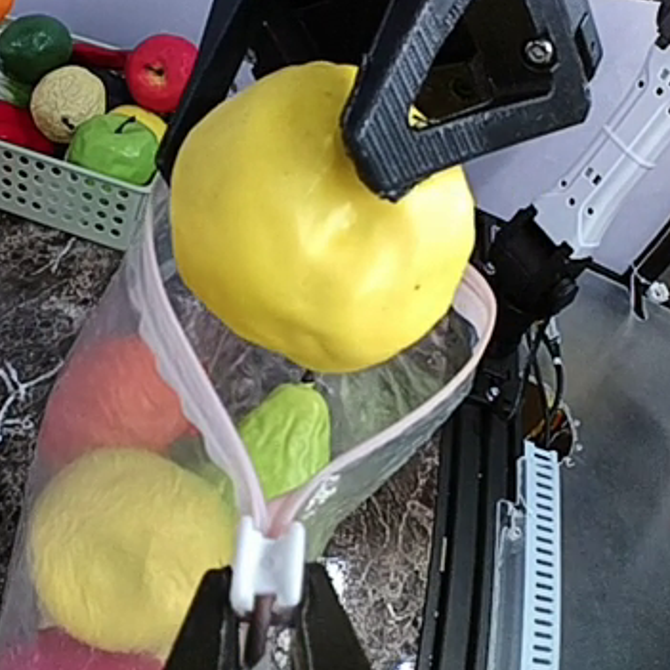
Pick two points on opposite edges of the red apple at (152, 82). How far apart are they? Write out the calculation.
Actual span: about 7.4 cm
Opposite edges: (143, 108), (170, 35)
Apparent span = sqrt((170 - 143)^2 + (108 - 35)^2) = 78 px
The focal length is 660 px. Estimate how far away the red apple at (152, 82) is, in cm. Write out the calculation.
Distance from the camera = focal length * actual span / apparent span = 660 * 7.4 / 78 = 62.6 cm
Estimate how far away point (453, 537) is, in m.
0.460
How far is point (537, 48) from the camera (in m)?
0.144
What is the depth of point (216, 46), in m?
0.182
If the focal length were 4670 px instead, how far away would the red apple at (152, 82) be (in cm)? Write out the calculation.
Distance from the camera = focal length * actual span / apparent span = 4670 * 7.4 / 78 = 443.1 cm
